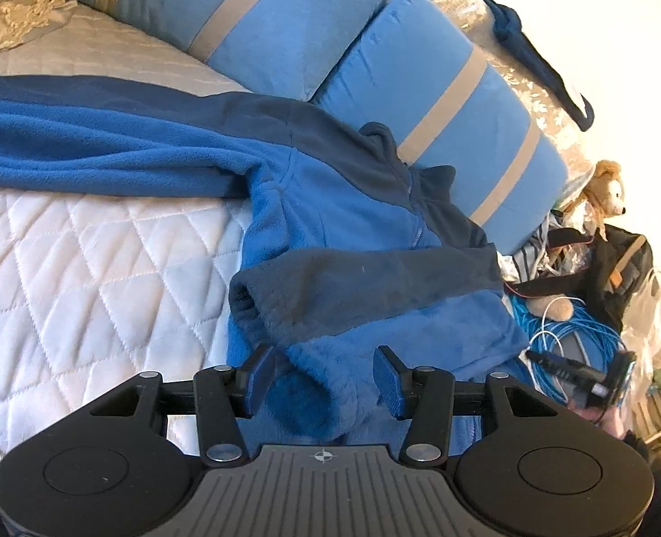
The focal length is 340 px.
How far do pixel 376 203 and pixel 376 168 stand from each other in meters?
0.069

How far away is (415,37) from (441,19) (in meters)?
0.075

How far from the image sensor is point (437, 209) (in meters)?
0.501

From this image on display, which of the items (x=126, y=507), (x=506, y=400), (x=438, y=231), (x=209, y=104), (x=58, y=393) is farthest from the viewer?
(x=438, y=231)

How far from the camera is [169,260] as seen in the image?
0.202 metres

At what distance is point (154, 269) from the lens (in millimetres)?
191

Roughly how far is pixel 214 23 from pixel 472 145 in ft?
1.577

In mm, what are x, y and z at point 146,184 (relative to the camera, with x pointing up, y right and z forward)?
(59, -127, 207)

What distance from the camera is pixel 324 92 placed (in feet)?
1.626

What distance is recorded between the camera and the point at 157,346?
6.48 inches

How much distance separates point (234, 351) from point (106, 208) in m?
0.129

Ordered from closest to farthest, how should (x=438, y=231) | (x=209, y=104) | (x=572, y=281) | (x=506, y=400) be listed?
1. (x=506, y=400)
2. (x=209, y=104)
3. (x=438, y=231)
4. (x=572, y=281)

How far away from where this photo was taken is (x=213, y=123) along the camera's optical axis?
0.294 metres

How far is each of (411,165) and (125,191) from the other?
47.3cm

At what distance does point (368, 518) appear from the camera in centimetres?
4.3

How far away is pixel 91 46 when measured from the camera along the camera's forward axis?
28.3cm

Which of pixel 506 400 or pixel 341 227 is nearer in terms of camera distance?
pixel 506 400

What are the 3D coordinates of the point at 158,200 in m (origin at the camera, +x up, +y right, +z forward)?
(0.051, -0.127, 0.225)

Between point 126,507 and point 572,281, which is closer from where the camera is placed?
point 126,507

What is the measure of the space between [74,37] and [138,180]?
0.329 meters

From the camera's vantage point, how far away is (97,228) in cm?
17.7

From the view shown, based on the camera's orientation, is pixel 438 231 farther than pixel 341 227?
Yes

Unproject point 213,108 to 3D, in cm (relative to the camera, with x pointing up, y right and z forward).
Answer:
(16.8, -12.2, 31.4)
